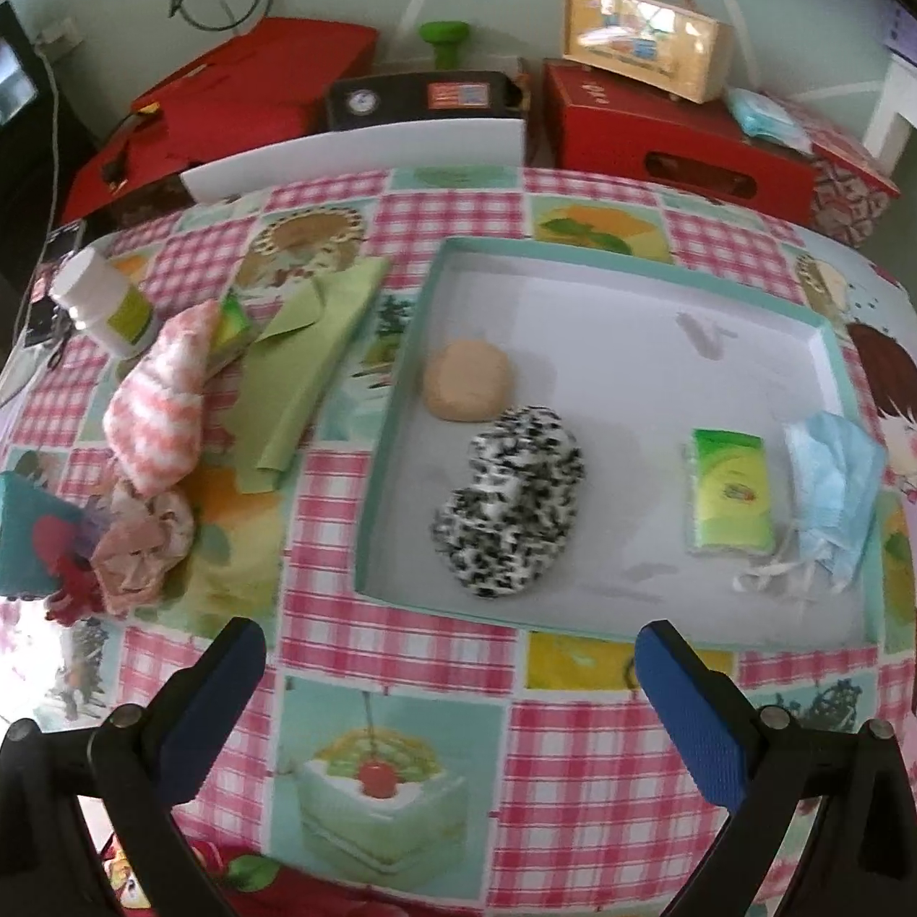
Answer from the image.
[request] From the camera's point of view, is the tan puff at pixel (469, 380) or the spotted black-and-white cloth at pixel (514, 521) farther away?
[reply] Probably the tan puff.
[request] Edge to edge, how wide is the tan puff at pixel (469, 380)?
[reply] roughly 4.9 cm
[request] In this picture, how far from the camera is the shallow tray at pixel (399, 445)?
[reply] The camera is 23.6 cm from the shallow tray at pixel (399, 445).
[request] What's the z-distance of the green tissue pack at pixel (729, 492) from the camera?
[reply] I'd say 18.8 cm.
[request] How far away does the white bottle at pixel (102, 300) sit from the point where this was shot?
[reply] Looks like 24.0 cm.
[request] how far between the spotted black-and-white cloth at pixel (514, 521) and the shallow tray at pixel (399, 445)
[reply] Somewhere around 8.0 cm.
